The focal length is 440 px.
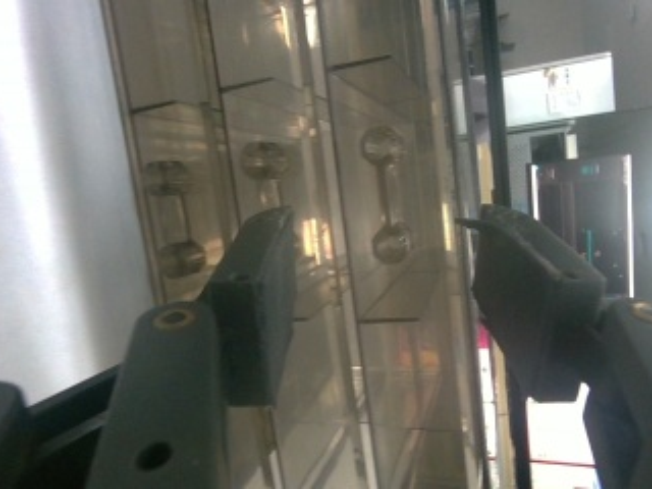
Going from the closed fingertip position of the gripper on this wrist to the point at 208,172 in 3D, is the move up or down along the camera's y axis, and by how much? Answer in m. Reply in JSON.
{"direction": "up", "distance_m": 0.028}

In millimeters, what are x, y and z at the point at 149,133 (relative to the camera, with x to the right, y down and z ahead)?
(-55, -35, 142)

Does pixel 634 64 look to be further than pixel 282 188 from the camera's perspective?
Yes

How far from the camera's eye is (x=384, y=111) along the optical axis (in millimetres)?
116

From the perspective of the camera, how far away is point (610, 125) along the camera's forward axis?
3375 mm

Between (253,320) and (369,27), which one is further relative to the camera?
(369,27)

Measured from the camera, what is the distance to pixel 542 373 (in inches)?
3.02

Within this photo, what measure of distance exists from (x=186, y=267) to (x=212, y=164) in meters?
0.034

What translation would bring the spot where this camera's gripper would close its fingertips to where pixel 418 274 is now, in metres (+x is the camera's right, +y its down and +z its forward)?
(0.006, 0.000, -0.010)

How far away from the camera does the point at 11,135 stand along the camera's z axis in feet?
0.376

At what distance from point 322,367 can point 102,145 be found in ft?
0.311

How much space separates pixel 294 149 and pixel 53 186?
0.215 feet

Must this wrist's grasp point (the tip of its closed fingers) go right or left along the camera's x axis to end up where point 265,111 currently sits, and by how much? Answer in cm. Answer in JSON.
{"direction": "left", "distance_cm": 3.3}

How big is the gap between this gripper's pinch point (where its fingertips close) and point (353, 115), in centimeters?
4.3

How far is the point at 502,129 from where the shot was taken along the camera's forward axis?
1001 mm

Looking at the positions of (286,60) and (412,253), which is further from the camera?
(286,60)

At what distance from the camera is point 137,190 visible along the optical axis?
14.7cm

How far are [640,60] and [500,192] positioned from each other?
10.287 feet

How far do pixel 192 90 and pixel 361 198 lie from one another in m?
0.062

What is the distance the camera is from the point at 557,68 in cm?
359.4

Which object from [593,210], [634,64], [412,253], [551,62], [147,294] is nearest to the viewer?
[412,253]

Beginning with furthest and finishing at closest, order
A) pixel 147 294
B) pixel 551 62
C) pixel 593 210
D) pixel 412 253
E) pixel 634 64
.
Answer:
1. pixel 551 62
2. pixel 634 64
3. pixel 593 210
4. pixel 147 294
5. pixel 412 253

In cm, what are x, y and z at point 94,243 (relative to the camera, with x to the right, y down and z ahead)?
(-6.8, 0.0, 13.4)

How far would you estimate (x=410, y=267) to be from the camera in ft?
0.335

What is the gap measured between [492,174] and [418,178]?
1000mm

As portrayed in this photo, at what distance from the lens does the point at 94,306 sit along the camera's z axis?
13.2 cm

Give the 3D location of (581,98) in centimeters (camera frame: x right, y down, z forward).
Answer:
(209.1, -119.2, 347.3)
